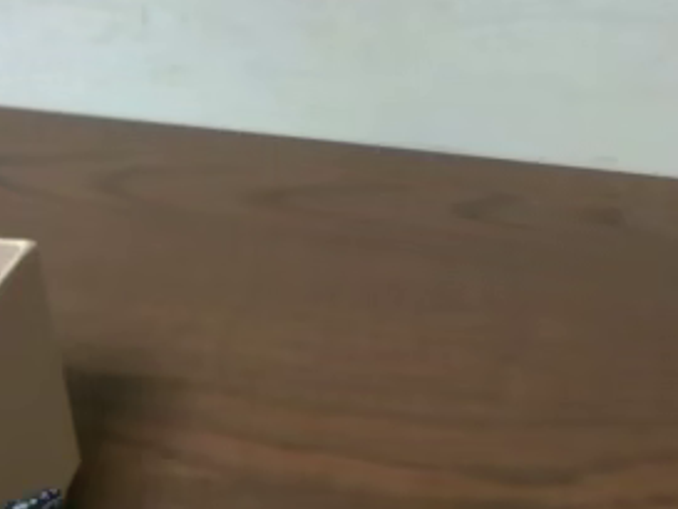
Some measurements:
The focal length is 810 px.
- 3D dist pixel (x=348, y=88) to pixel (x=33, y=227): 24 centimetres
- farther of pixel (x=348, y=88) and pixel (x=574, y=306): pixel (x=348, y=88)
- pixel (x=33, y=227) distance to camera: 50 centimetres
